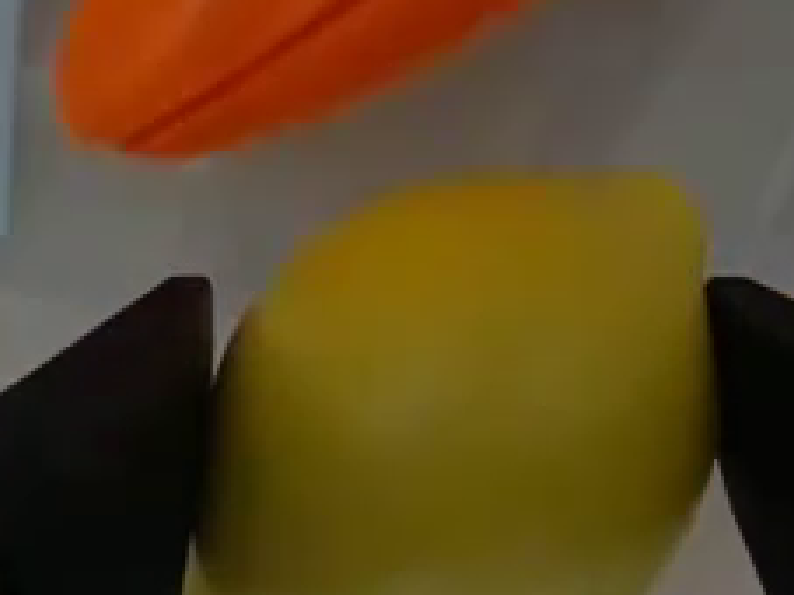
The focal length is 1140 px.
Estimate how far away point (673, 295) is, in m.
0.093
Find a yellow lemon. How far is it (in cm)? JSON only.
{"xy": [456, 425], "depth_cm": 8.3}
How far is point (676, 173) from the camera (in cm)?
14.7
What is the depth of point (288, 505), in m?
0.087
